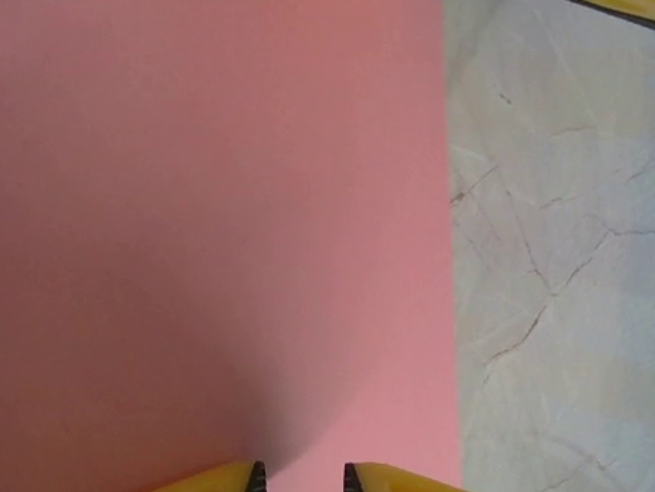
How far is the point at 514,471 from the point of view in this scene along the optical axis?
0.164 m

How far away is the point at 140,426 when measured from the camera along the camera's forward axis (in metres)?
0.075

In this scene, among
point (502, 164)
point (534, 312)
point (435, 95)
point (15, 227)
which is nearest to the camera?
point (15, 227)

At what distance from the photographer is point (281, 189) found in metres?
0.086

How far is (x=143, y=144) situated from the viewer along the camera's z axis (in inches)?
2.72

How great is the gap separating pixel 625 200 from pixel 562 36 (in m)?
0.069

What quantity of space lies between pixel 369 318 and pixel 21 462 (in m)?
0.060

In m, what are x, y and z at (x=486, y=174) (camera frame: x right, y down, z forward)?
(0.033, -0.015, 0.124)

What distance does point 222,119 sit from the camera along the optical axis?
0.250ft

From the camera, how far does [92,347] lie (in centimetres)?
6.9

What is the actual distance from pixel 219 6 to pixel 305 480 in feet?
0.249

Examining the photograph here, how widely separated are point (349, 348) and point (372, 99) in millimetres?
42

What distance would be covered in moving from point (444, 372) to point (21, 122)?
0.097 m

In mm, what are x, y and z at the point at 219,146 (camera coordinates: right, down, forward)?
(-14, -13, 77)

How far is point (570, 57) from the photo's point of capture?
5.53 inches

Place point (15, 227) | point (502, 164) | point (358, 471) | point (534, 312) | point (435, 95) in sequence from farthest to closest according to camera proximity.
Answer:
point (534, 312), point (502, 164), point (435, 95), point (358, 471), point (15, 227)

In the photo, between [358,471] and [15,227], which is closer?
[15,227]

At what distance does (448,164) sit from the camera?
0.114 m

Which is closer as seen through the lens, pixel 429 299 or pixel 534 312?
pixel 429 299

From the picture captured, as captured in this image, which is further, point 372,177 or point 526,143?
point 526,143

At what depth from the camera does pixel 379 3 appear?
93 millimetres

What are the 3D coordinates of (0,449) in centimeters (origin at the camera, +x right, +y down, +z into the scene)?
(-3.7, 2.3, 6.3)

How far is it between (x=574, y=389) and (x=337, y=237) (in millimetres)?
124
